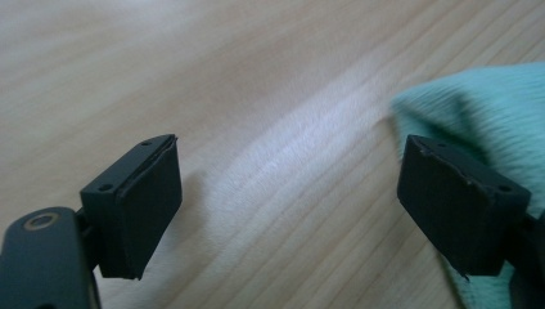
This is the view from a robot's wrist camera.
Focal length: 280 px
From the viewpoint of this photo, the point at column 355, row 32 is 0.146 m away.
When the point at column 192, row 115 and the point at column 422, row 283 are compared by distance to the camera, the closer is the point at column 422, row 283.
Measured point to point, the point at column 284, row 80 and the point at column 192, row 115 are 0.046 m apart.
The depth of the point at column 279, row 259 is 0.103 m.
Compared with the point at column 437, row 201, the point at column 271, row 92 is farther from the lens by 0.051 m.
